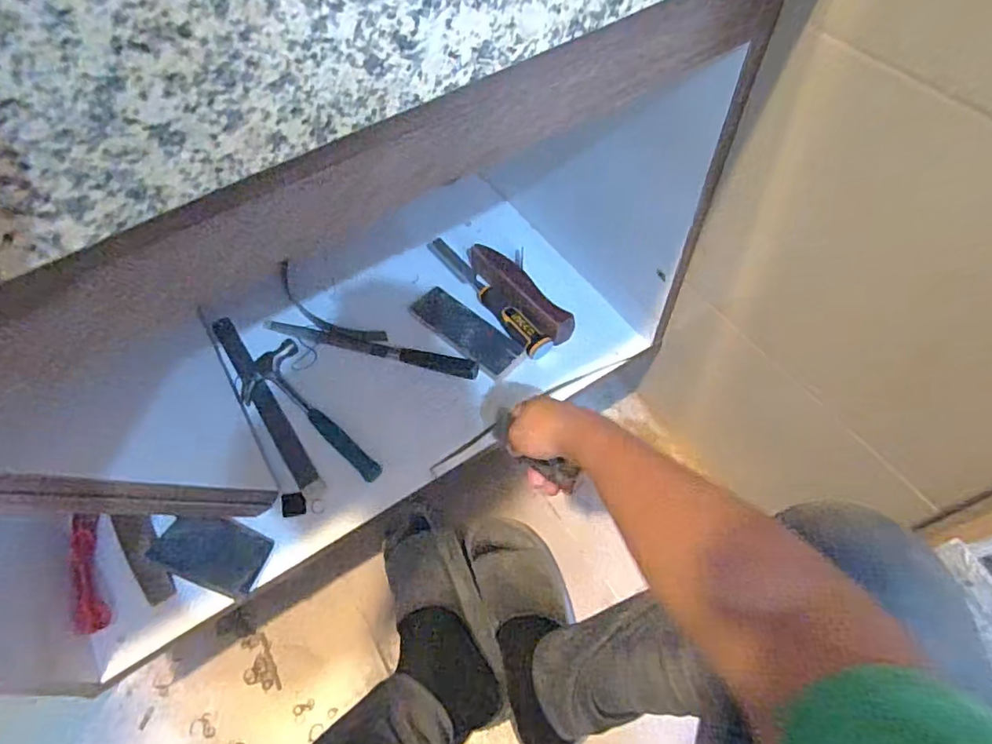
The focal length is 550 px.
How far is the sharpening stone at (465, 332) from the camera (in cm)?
78.8
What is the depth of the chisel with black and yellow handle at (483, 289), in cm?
82.3
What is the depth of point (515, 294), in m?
0.790
